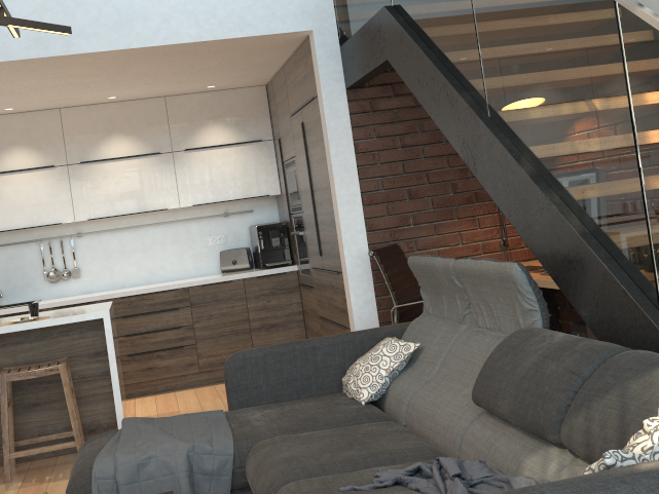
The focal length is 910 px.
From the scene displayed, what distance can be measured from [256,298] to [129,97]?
1.94 metres

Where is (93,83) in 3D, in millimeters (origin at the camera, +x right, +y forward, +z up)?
(-1702, 6462, 1175)

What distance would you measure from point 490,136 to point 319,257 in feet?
10.1

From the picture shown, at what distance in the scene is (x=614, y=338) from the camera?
114 inches

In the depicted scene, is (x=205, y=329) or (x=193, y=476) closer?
(x=193, y=476)

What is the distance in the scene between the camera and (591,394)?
244 cm

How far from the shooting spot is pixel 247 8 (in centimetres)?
559

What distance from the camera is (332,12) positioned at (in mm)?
5701

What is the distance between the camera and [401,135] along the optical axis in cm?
582

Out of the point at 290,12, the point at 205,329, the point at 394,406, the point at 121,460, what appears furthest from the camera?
the point at 205,329

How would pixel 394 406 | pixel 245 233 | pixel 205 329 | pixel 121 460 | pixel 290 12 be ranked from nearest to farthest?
pixel 121 460 → pixel 394 406 → pixel 290 12 → pixel 205 329 → pixel 245 233

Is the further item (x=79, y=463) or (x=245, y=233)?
(x=245, y=233)

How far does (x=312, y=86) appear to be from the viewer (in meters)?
5.94

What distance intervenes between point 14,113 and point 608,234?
222 inches

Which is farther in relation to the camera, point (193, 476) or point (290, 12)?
point (290, 12)

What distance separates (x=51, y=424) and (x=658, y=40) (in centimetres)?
436

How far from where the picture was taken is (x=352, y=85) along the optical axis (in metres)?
5.62

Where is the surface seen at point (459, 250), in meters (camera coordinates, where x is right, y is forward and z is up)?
(0.83, 5.89, -0.02)

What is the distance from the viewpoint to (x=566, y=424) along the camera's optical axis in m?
2.48

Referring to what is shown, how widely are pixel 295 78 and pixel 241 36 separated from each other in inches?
36.1

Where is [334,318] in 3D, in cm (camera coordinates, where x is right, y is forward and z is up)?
(3, 632, -49)

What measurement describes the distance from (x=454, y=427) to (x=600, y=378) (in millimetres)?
869

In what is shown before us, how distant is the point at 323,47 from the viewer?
5691mm
